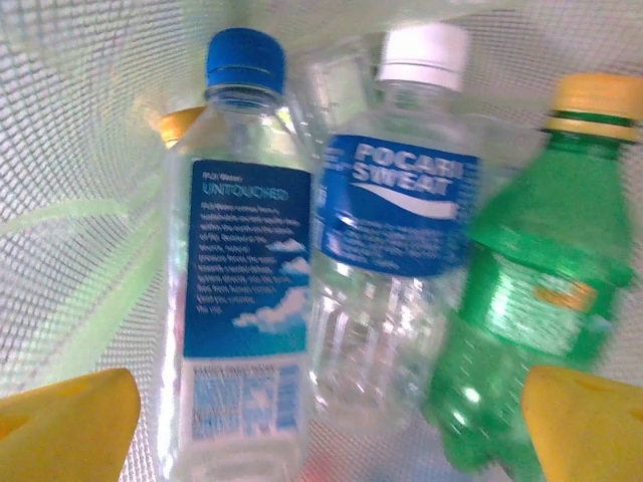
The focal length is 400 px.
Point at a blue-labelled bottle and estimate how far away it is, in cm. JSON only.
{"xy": [396, 201], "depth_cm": 13.8}
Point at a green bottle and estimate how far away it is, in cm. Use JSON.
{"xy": [553, 238], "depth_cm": 13.7}
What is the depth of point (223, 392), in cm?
12.6
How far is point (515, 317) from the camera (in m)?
0.14
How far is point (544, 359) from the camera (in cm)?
14.2
